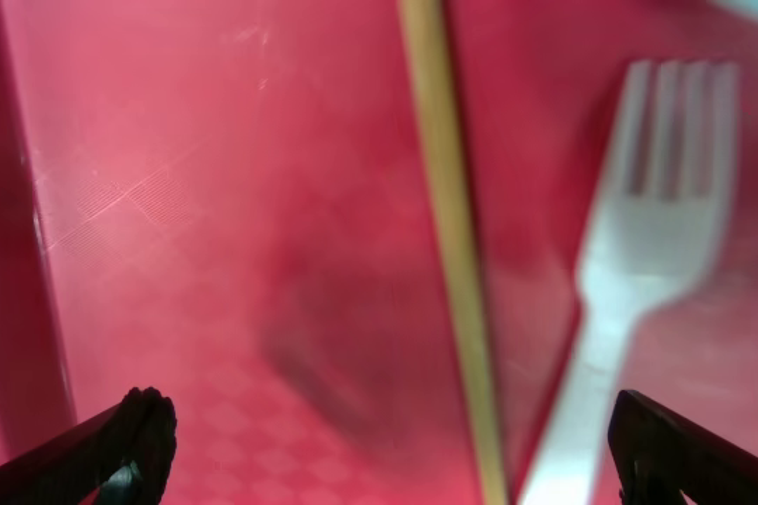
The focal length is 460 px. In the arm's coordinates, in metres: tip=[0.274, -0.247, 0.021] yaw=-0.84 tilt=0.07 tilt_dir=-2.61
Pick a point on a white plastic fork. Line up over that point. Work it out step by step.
White plastic fork: at (661, 208)
Spot straight below the gripper: (390, 324)
Offset right in the picture: about 0.058 m
Offset up in the picture: about 0.038 m
Picture right, in the arm's axes = (cos(yaw), sin(yaw)) = (cos(-0.84), sin(-0.84)) = (0.667, -0.745)
Picture up, in the arm's axes = (-sin(yaw), cos(yaw)) = (0.745, 0.667)
Move = offset right * picture right + offset up * picture up = 0.058 * (0.667, -0.745) + 0.038 * (0.745, 0.667) = (0.067, -0.018) m
New position = tip + move = (0.274, -0.247) + (0.067, -0.018) = (0.341, -0.265) m
Length of the move = sqrt(0.067^2 + (-0.018)^2) = 0.069 m
Lined up already (within 0.02 m)? 0.069 >= 0.02, so no
